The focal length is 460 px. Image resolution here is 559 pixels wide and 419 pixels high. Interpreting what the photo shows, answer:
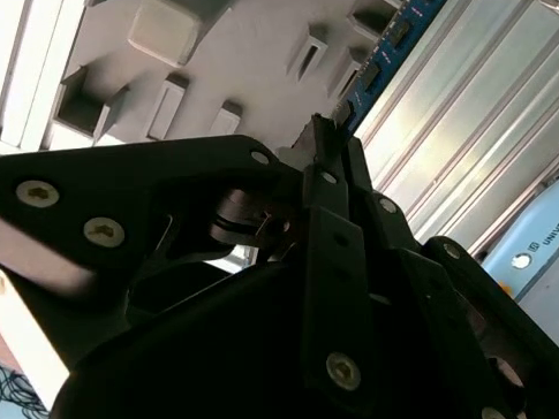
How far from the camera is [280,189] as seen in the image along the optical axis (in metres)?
0.117

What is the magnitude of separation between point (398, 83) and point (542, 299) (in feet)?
0.865

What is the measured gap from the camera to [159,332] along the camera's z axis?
0.225 feet

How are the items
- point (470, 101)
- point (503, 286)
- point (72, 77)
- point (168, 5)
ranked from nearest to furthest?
point (168, 5) < point (72, 77) < point (470, 101) < point (503, 286)

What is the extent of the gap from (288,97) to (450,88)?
0.129 m

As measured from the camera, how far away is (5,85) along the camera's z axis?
0.369 meters

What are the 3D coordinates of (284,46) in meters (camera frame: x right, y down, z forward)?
(0.004, -0.122, 0.335)

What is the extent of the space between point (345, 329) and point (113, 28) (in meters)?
0.327

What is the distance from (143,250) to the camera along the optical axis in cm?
7.8

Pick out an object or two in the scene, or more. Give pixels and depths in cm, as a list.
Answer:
- ram [399,30]: 14.7 cm

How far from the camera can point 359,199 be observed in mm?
132

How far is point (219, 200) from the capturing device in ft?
0.364

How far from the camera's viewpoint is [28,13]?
335mm

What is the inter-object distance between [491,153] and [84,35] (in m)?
0.341

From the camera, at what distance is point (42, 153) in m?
0.083

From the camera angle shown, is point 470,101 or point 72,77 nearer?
point 72,77

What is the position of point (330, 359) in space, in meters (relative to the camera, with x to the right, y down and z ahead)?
(0.008, 0.022, 0.069)

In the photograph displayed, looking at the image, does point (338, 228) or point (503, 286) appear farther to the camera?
point (503, 286)
